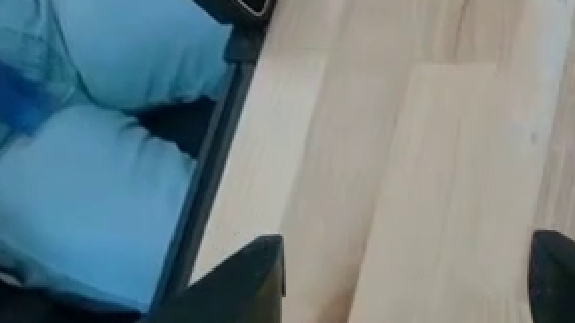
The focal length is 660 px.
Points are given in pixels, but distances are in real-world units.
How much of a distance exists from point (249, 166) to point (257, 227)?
0.109 feet

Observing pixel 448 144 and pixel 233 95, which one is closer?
pixel 448 144

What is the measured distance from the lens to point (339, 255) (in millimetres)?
287

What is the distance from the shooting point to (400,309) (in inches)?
10.38

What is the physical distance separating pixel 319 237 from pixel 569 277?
212mm

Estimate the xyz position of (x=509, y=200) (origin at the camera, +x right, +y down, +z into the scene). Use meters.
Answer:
(0.089, 0.016, 0.255)

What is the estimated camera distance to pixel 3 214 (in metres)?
0.712

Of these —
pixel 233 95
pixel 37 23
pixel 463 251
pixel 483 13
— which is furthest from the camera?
pixel 37 23

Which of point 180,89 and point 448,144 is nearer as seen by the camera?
point 448,144

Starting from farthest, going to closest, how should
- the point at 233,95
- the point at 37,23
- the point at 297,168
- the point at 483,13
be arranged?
the point at 37,23 > the point at 233,95 > the point at 297,168 > the point at 483,13

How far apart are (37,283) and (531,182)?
0.594m

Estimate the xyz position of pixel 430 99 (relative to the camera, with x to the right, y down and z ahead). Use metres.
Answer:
(0.065, -0.028, 0.290)

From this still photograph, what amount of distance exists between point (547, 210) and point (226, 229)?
0.502 ft

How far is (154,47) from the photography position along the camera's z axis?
75.5 cm

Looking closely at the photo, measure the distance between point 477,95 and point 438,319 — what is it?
0.318ft

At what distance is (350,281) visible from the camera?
0.280m

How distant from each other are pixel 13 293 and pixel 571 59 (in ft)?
1.947

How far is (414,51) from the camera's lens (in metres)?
0.303

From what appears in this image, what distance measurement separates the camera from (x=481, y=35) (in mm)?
288

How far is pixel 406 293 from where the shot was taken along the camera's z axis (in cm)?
26.4

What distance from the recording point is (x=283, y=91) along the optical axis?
1.105 feet

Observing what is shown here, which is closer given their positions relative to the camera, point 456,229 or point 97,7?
point 456,229

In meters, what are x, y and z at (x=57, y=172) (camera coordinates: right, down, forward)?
(-0.241, 0.011, 0.709)
